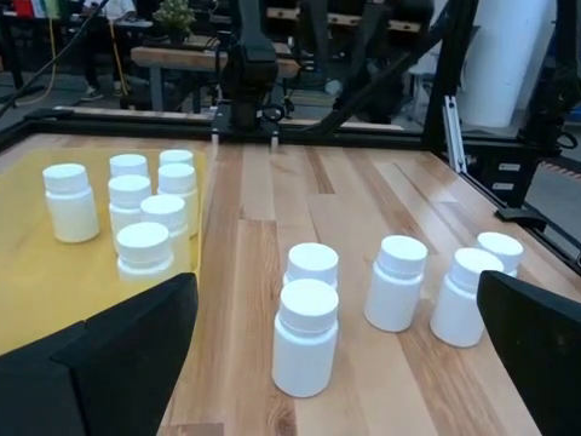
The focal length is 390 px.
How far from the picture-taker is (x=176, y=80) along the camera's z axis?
231.5 cm

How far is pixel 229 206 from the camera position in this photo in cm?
49.3

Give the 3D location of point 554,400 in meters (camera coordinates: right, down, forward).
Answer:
(0.053, 0.037, 0.076)

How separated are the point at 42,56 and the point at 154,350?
465.6 cm

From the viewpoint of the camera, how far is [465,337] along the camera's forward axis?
0.296 meters

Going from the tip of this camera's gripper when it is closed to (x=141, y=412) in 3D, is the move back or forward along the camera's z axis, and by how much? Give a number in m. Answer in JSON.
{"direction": "back", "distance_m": 0.029}

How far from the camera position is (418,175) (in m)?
0.638

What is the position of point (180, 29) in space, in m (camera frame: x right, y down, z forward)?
(-0.588, -1.015, 2.139)

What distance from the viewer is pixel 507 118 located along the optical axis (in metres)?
3.552

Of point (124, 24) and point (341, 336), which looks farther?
point (124, 24)

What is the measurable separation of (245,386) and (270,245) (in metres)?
0.178

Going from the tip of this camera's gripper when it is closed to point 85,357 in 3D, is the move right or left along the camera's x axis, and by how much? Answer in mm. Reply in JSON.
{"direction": "left", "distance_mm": 48}

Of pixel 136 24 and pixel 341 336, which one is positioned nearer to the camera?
pixel 341 336

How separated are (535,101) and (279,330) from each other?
768 millimetres

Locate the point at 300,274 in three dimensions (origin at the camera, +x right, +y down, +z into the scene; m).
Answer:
(0.007, 0.038, 0.265)

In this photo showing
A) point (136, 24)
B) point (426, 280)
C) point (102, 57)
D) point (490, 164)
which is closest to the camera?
point (426, 280)

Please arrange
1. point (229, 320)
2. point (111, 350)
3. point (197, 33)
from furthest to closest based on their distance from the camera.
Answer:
1. point (197, 33)
2. point (229, 320)
3. point (111, 350)

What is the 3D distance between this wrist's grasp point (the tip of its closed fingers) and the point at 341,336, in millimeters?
211

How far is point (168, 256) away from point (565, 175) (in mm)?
3326

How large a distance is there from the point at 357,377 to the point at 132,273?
173mm

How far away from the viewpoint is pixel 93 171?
454 mm

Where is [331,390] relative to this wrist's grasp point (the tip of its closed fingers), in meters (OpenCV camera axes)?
(0.013, 0.096, 0.152)

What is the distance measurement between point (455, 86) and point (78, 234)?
64.9cm

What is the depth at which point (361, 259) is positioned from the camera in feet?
1.323

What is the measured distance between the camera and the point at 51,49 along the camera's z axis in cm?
371.1

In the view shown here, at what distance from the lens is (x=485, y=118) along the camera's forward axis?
355.0 cm

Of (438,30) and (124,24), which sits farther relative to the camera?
(124,24)
